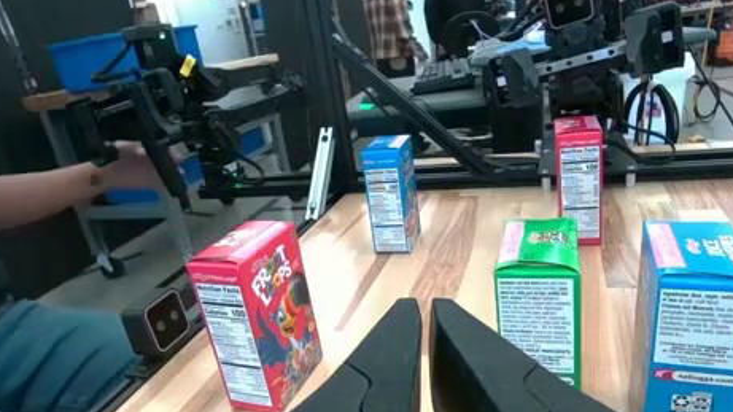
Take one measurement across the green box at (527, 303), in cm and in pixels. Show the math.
Physical span ≈ 4.0 cm
Opposite edges: (496, 303), (579, 303)
Apparent span = 579 - 496 = 83 px
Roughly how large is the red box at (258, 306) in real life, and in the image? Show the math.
Physical span ≈ 12.9 cm
Opposite edges: (234, 230), (289, 399)
Apparent span = sqrt((289 - 234)^2 + (399 - 230)^2) = 178 px
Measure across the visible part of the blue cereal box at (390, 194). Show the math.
Physical span ≈ 5.5 cm
Opposite edges: (366, 198), (415, 192)
Apparent span = sqrt((415 - 366)^2 + (198 - 192)^2) = 49 px
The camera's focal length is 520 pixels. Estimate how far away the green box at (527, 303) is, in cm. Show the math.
Depth = focal length * physical span / apparent span = 520 * 4.0 / 83 = 25.1 cm
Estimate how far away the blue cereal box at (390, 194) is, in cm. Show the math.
Depth = focal length * physical span / apparent span = 520 * 5.5 / 49 = 58.4 cm
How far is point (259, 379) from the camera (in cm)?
35.2
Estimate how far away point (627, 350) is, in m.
0.37
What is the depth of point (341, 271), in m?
0.57
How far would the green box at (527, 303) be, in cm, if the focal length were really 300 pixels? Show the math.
Depth = focal length * physical span / apparent span = 300 * 4.0 / 83 = 14.5 cm
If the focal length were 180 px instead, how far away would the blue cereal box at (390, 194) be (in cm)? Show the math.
Depth = focal length * physical span / apparent span = 180 * 5.5 / 49 = 20.2 cm
